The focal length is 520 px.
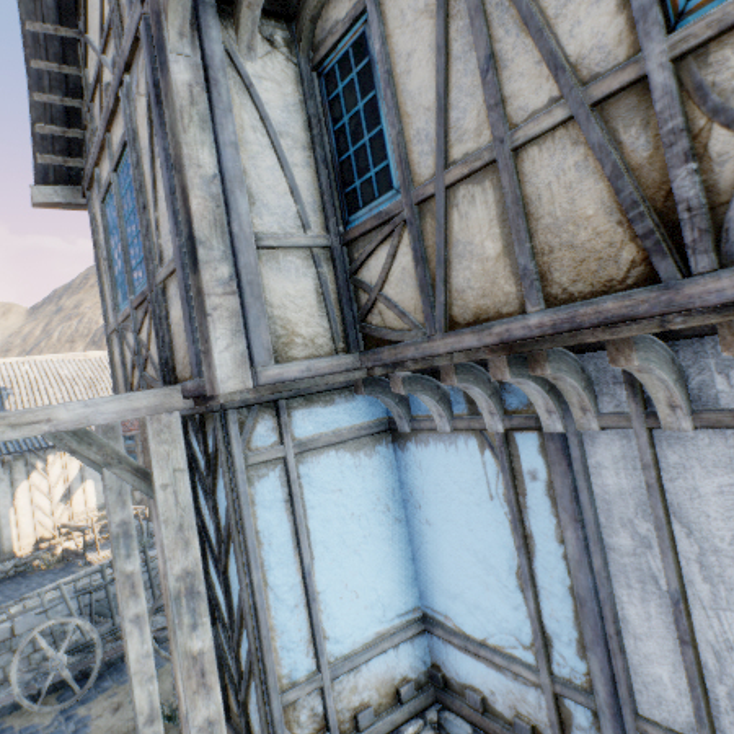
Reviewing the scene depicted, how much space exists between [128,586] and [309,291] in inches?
172

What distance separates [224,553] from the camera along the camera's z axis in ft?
14.1

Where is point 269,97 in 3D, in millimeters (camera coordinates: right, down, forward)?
(-753, -2082, 3866)

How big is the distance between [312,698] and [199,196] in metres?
3.90

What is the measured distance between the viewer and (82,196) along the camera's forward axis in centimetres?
690

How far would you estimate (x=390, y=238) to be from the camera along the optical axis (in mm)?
3606

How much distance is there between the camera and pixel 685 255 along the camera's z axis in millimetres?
2142

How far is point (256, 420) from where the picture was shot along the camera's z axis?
4179mm

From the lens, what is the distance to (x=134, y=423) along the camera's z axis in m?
16.5

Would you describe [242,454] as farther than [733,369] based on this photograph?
Yes

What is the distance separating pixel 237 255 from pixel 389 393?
176 cm

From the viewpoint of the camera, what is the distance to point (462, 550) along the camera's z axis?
435 centimetres

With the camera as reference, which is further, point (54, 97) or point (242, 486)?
point (54, 97)

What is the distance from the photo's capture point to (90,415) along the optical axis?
3.61 m

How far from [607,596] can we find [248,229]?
10.8 ft

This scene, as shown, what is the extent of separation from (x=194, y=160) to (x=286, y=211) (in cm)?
73

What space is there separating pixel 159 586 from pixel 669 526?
14.0 meters

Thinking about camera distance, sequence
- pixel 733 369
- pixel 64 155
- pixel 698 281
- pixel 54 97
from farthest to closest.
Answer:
pixel 64 155 → pixel 54 97 → pixel 733 369 → pixel 698 281

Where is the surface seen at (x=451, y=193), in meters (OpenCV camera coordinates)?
(0.50, -1.05, 3.10)

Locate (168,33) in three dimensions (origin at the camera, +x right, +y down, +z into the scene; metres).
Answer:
(-1.39, -2.33, 3.45)

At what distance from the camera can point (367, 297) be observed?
12.9 feet

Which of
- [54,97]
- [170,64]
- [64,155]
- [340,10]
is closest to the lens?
[170,64]

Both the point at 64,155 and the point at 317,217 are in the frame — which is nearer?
the point at 317,217
